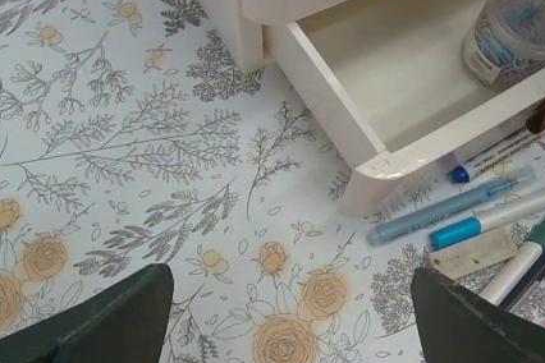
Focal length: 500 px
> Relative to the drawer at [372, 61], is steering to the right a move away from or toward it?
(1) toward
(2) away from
1
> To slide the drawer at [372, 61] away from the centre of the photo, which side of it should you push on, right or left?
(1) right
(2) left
2
